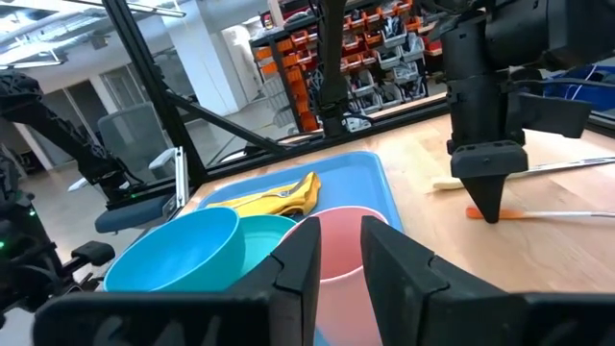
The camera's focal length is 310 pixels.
Is the surface at (12,45) farther from the camera than the surface at (363,135), or is it the other way around?
Options: the surface at (363,135) | the surface at (12,45)
the surface at (12,45)
What's the distance from my viewpoint to the surface at (419,261)?
Options: 12 cm | 2 cm | 4 cm | 7 cm
7 cm
Please tell me the depth of the surface at (228,23) as seen from the camera.
Options: 252 cm | 933 cm | 485 cm
485 cm
Distance of the surface at (251,188) from camera < 130 cm?
Options: No | Yes
Yes
How far does the surface at (165,33) lie from the point of view of this shot?
Options: 478 cm | 952 cm
478 cm
Checking: how far is the surface at (103,110) from my camera right now?
Options: 263 cm | 1717 cm | 492 cm | 919 cm
492 cm
